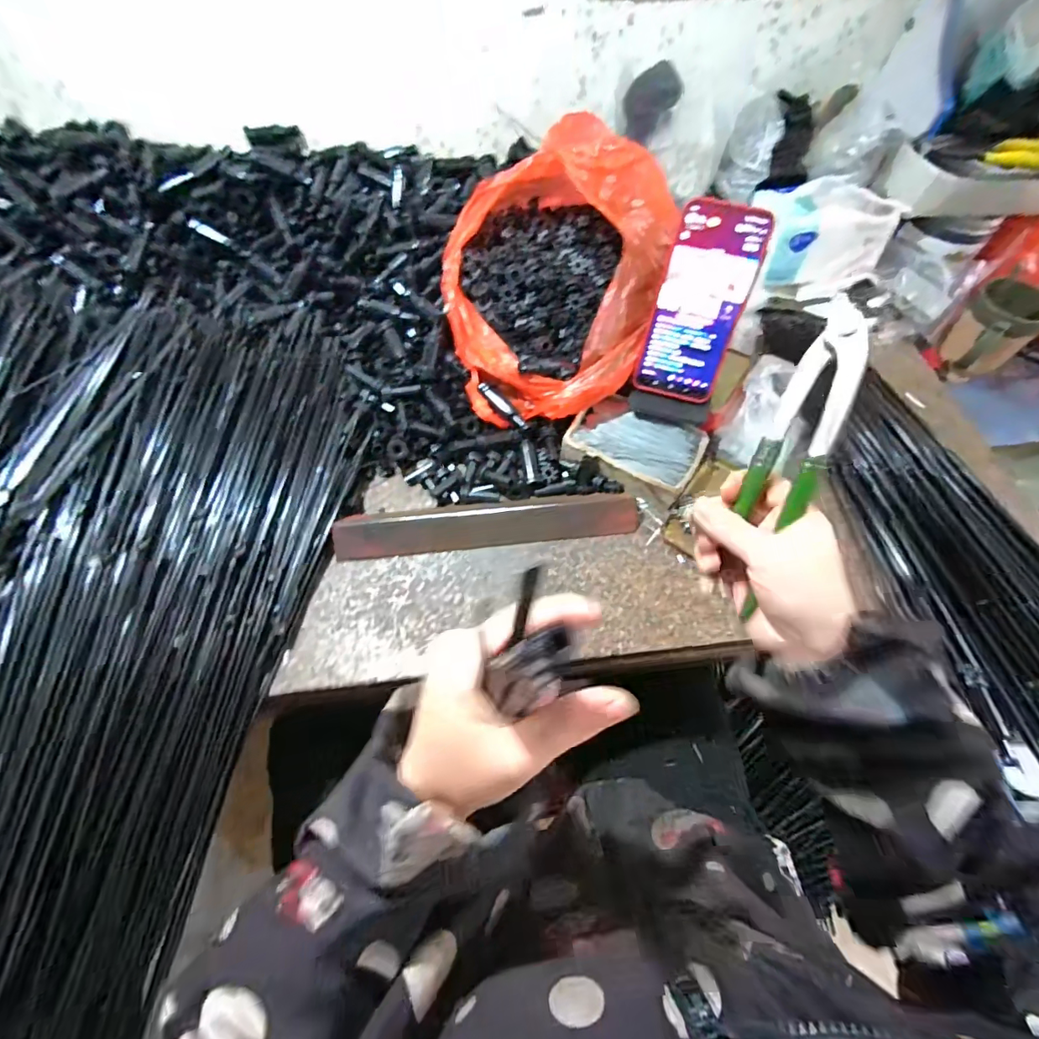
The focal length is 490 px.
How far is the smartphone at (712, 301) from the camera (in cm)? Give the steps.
Edge pixels: (733, 202), (673, 399)
Real size parallel to the image plane: about 18.9 cm
Size in pixels = sqrt((733 - 673)^2 + (399 - 202)^2) = 206 px
Depth = focal length * real size / size in pixels = 490 * 18.9 / 206 = 45.0 cm
